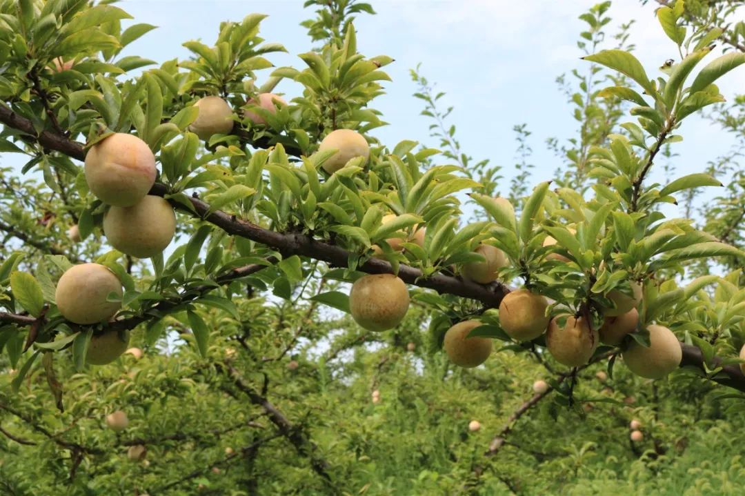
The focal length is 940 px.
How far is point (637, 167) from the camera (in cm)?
85.0
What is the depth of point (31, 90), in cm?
75.8
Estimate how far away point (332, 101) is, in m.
0.96
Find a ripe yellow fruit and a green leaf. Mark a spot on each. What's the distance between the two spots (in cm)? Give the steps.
Ripe yellow fruit: pixel (120, 170), depth ≈ 68.0 cm
Green leaf: pixel (623, 65), depth ≈ 78.7 cm
Offset in the image plane ≈ 40.4 cm
Depth offset = 78.7 − 68.0 = 10.7 cm
Distance = √(offset in the image plane² + depth offset²) = √(40.4² + 10.7²) = 41.8 cm
